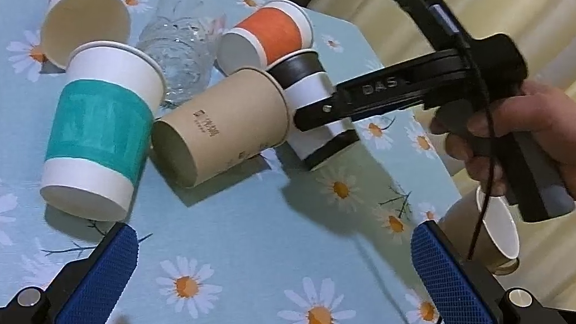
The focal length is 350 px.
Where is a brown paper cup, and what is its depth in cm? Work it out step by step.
Location: (242, 115)
Edges: (156, 158), (284, 94)
Span in the image = sqrt((284 - 156)^2 + (158 - 94)^2) = 143 px
Physical span: about 10.5 cm
Depth = focal length * physical span / span in the image = 350 * 10.5 / 143 = 25.7 cm
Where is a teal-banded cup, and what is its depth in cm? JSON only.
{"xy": [112, 95], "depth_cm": 17.7}
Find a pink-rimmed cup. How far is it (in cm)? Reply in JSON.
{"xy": [87, 9], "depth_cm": 21.5}
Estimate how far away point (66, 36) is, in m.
0.220
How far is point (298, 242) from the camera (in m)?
0.266
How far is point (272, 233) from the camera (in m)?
0.259
